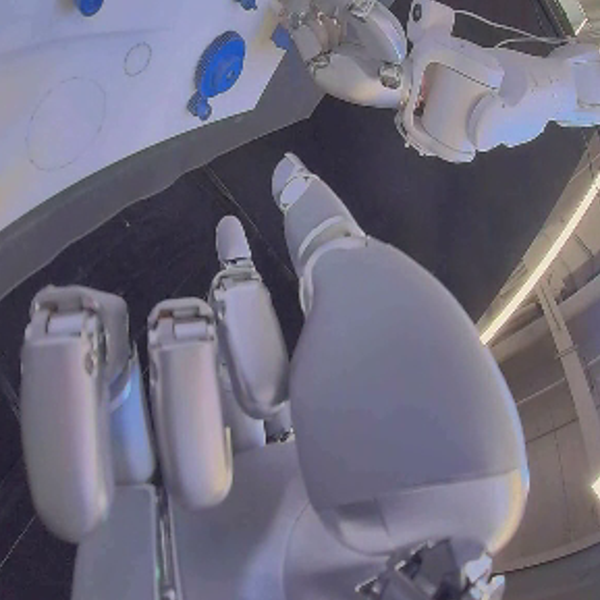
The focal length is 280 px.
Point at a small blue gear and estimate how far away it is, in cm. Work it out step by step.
Pixel: (219, 65)
Endpoints: (205, 96), (236, 33)
Apparent size = √((236 - 205)² + (96 - 33)²) = 70 px
Real size ≈ 5.9 cm
Distance = focal length · real size / apparent size = 280 · 5.9 / 70 = 23.6 cm
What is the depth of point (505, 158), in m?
1.006
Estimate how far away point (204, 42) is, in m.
0.208
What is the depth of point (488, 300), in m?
1.180
